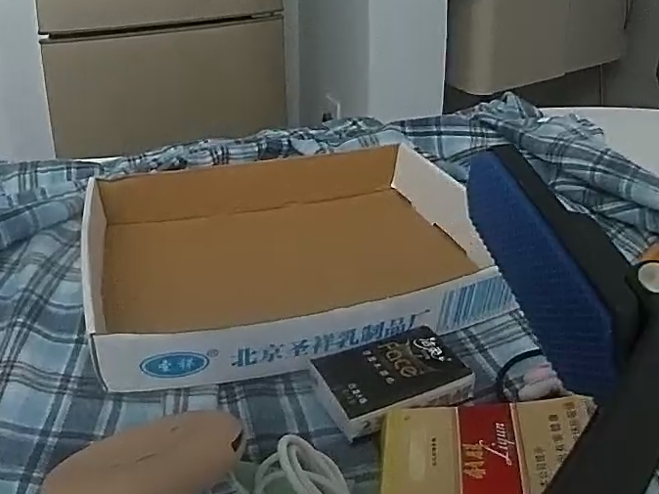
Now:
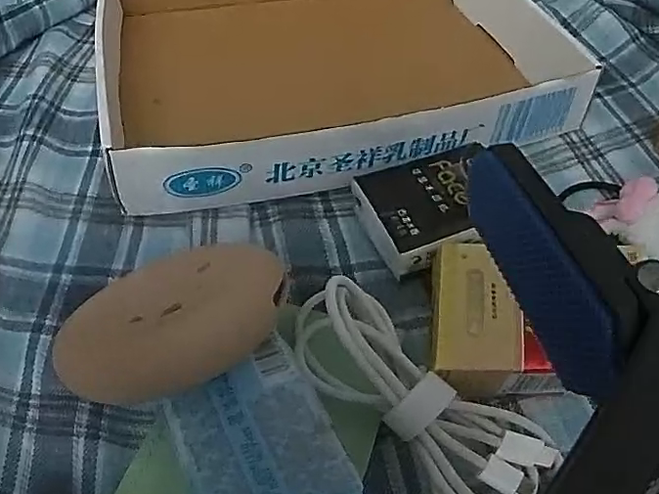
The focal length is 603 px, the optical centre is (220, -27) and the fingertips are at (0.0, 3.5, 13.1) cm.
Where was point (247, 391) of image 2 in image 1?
out of view
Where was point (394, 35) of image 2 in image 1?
[354, 238]
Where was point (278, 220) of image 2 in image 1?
[243, 397]
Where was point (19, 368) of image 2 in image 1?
out of view
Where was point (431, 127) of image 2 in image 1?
[381, 314]
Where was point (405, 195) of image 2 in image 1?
[356, 371]
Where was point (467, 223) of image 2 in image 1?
[410, 392]
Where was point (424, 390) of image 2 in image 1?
out of view
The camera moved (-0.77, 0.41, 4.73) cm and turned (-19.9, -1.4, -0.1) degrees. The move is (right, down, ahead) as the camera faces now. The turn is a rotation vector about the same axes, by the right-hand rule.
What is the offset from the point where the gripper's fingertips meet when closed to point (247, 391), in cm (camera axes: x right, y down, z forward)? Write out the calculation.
Same point in image 1: out of view, so can't triangulate
Depth by eye ≈ 14.1 cm
Right of the camera ≈ 0.8 cm
Down from the camera ≈ 11.9 cm
Offset = (right, down, depth) - fingertips = (0.8, 11.9, 14.1) - (0.0, 3.5, 13.1) = (0.8, 8.4, 1.0) cm
Between the fingers? no
